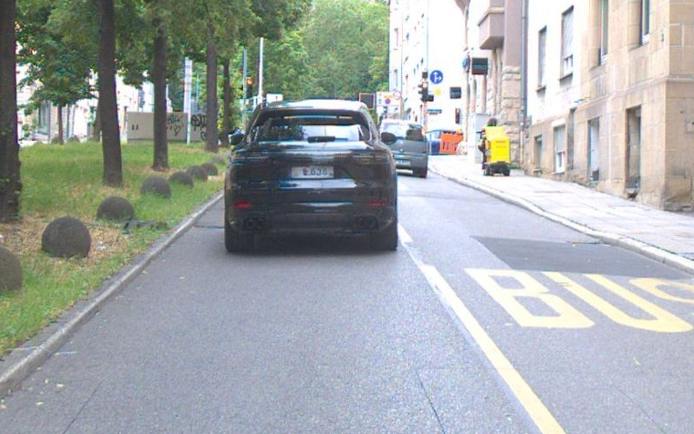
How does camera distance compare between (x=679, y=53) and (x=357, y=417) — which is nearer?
(x=357, y=417)

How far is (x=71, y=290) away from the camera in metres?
11.1

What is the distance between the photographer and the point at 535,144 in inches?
1656

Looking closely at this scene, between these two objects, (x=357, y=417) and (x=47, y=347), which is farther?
(x=47, y=347)

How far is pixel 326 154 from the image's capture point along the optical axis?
49.5 ft

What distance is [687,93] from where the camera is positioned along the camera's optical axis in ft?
85.9

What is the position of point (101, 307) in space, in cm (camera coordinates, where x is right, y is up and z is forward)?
(-196, -68, 1136)

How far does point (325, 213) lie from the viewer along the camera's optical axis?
1515 cm

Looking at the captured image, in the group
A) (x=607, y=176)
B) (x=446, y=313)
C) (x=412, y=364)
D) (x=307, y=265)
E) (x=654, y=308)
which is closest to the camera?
(x=412, y=364)

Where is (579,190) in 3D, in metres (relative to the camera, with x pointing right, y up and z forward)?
(5.25, 0.57, 31.95)

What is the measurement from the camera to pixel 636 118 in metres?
29.6

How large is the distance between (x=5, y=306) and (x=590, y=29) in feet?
83.5

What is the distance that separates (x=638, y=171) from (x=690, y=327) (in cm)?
1923

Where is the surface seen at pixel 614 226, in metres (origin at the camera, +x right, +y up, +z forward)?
(4.11, -0.13, 21.73)

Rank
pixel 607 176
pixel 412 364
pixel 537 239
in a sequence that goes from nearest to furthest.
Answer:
1. pixel 412 364
2. pixel 537 239
3. pixel 607 176

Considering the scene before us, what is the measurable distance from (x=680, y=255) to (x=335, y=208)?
163 inches

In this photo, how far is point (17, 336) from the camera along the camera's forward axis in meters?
8.92

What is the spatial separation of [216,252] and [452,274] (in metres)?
3.49

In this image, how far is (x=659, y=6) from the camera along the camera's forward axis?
27217 millimetres

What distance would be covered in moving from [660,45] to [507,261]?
43.3 ft

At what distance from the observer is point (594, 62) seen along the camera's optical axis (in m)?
33.9

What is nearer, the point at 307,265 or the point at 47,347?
the point at 47,347

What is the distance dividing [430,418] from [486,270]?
7246 millimetres
